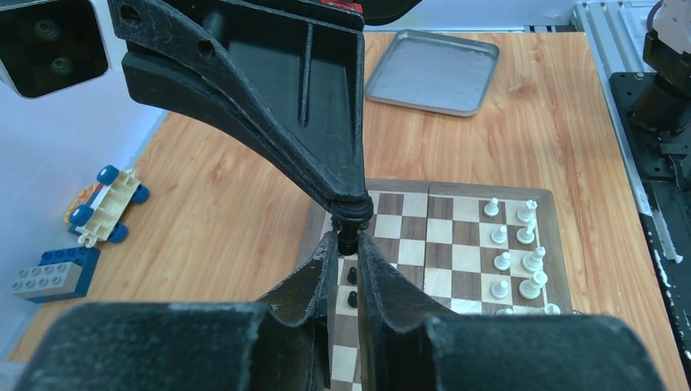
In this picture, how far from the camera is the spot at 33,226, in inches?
17.4 in.
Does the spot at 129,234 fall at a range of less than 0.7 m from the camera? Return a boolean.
true
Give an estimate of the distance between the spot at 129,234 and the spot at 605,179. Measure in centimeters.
approx 63.3 cm
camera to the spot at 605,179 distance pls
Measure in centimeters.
Its depth is about 44.1 cm.
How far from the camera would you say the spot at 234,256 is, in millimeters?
Estimated at 444 mm.
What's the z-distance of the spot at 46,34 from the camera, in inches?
Depth: 6.0 in.
